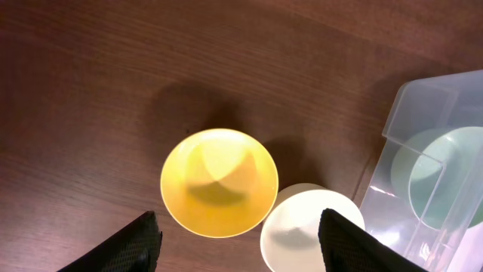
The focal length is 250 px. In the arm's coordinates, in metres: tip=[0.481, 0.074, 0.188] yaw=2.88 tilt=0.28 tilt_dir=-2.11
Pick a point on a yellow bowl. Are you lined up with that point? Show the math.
Yellow bowl: pixel (220, 177)
Going straight down, the gripper lands at: (228, 136)
Error right in the picture ≈ -0.009 m
Error up in the picture ≈ -0.053 m
Picture right, in the arm's axes = (cos(yaw), sin(yaw)) = (cos(2.88), sin(2.88)) = (-0.966, 0.259)
Picture up, in the arm's axes = (-sin(yaw), cos(yaw)) = (-0.259, -0.966)
Move = error right × picture right + error up × picture up = -0.009 × (-0.966, 0.259) + (-0.053) × (-0.259, -0.966) = (0.022, 0.049) m
New position = tip + move = (0.481, 0.074) + (0.022, 0.049) = (0.503, 0.123) m
Length of the move = √(0.022² + 0.049²) = 0.054 m
Lined up (within 0.02 m)? 0.054 ≥ 0.02, so no
